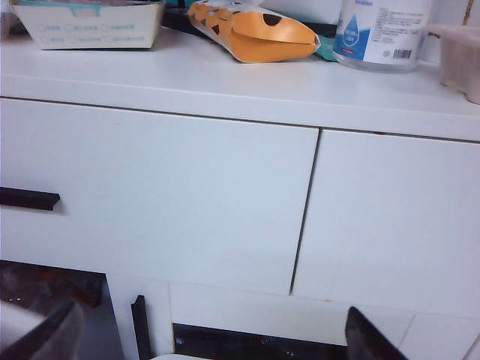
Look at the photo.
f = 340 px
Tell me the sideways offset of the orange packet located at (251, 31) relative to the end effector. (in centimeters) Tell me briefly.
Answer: 1.0 cm right or so.
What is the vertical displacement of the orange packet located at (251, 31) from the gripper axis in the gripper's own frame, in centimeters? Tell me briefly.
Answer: Just 3.5 cm up.
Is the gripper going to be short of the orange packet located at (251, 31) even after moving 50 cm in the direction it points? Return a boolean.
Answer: False
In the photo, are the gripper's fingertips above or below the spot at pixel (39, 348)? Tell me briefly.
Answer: In the photo, the gripper's fingertips are above the spot at pixel (39, 348).
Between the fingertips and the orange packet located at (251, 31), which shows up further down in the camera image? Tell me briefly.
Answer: In the camera image, the fingertips appear further down.
